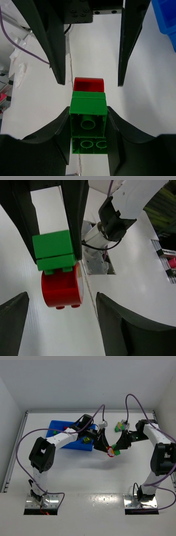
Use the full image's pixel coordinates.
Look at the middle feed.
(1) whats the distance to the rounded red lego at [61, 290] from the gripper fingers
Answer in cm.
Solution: 1.2
